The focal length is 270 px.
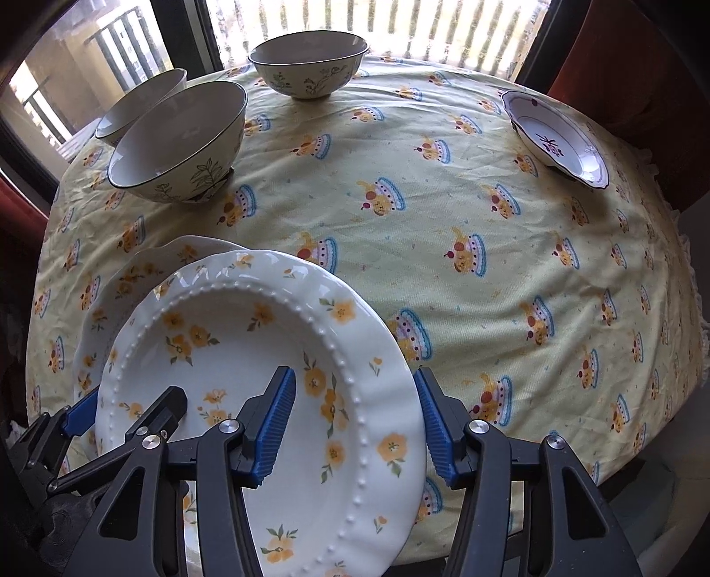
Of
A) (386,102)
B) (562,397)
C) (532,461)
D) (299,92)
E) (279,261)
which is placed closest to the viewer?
(532,461)

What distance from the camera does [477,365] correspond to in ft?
0.57

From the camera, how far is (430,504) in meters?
0.14

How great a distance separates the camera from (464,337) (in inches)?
6.97

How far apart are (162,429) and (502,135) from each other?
403mm

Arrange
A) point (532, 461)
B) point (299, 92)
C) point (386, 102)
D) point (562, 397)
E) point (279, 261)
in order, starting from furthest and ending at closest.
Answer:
1. point (386, 102)
2. point (299, 92)
3. point (562, 397)
4. point (279, 261)
5. point (532, 461)

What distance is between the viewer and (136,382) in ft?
0.40

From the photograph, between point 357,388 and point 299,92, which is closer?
point 357,388

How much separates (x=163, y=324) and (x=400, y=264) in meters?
0.16

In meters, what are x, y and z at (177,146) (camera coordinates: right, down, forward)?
(-0.157, -0.141, 0.176)

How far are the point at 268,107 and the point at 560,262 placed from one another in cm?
34.6

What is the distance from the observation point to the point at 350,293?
0.385 feet

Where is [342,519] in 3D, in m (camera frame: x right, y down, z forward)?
(-0.004, 0.079, 0.078)

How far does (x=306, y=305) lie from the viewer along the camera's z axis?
4.63 inches

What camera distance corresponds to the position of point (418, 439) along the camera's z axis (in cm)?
8.8

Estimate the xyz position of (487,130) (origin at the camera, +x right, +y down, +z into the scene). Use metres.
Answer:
(0.159, -0.204, 0.245)

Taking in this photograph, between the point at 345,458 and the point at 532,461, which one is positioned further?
the point at 345,458

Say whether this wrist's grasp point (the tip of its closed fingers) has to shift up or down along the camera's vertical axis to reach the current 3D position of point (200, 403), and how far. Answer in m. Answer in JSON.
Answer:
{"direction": "down", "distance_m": 0.018}

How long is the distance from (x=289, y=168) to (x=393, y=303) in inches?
5.57

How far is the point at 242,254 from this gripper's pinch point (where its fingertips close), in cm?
8.6

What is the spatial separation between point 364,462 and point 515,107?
408 mm

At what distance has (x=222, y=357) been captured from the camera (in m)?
0.13

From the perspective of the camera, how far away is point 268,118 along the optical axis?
232 millimetres

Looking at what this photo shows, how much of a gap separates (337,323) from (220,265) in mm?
74

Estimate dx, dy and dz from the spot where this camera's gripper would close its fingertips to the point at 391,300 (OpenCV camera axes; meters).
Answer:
(0.025, -0.039, 0.054)

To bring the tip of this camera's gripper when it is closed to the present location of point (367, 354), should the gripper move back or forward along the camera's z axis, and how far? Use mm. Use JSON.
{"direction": "back", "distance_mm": 24}

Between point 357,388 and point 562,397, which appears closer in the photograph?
point 357,388
